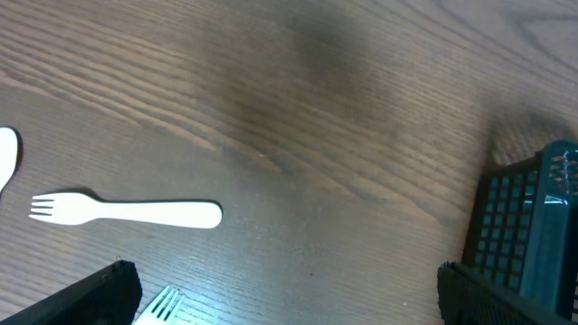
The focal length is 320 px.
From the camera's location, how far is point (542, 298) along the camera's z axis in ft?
1.034

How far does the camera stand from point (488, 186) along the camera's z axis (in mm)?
313

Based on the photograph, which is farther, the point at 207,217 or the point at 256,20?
the point at 256,20

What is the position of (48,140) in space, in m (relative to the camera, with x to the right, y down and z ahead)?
(-0.212, -0.019, 0.280)

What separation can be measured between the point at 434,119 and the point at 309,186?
149 millimetres

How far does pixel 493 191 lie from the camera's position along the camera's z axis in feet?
0.992

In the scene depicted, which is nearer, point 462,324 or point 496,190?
point 462,324

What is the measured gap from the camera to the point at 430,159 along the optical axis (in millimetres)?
327

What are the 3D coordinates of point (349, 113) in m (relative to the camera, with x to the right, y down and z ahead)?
(0.060, -0.048, 0.322)

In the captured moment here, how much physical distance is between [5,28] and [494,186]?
0.474 meters

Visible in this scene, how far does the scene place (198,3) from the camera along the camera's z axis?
1.045ft

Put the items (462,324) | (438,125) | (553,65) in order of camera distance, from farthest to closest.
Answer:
1. (553,65)
2. (438,125)
3. (462,324)

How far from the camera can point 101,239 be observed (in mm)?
273

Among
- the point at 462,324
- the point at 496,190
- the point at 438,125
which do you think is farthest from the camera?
the point at 438,125

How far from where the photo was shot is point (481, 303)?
0.249 feet

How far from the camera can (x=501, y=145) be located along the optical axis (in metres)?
0.341

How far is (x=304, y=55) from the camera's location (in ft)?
1.068

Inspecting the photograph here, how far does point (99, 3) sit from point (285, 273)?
30.9cm

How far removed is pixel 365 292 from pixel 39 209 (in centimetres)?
29.7

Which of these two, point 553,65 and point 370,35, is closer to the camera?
point 370,35

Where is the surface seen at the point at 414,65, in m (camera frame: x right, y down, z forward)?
(0.131, -0.102, 0.341)

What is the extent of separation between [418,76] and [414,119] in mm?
48

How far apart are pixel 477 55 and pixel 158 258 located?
0.384m
